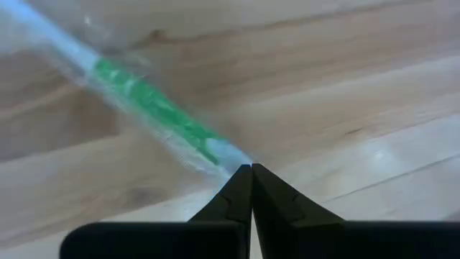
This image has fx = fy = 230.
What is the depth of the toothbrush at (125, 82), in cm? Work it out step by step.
Real span ≈ 1.1 cm
Edge pixels: (116, 97), (132, 73)
Span in the image = √((132 − 116)² + (97 − 73)²) = 29 px
Depth = focal length × real span / span in the image = 230 × 1.1 / 29 = 8.7 cm
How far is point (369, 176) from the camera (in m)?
0.163
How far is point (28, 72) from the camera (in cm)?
7.5
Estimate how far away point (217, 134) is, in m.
0.108
